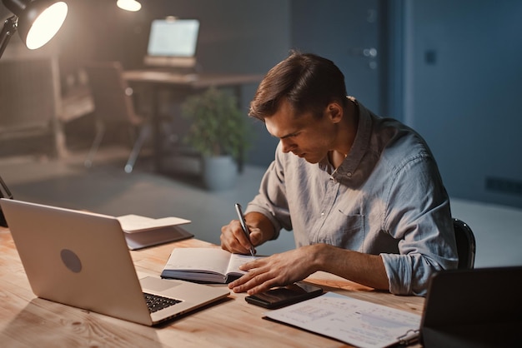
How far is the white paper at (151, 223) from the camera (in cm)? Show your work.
Edges: (123, 231), (190, 220)
Real size across the line of sight ≈ 20.7 cm
Size in the image = √((190 − 123)² + (231 − 220)²) = 68 px
Focal length ≈ 720 px
Depth = focal length × real size ÷ size in the image = 720 × 20.7 ÷ 68 = 219.2 cm
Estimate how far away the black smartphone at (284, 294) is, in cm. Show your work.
Edges: (253, 305), (317, 286)
Real size across the line of sight ≈ 15.1 cm
Size in the image = √((317 − 253)² + (305 − 286)²) = 67 px
Depth = focal length × real size ÷ size in the image = 720 × 15.1 ÷ 67 = 162.3 cm
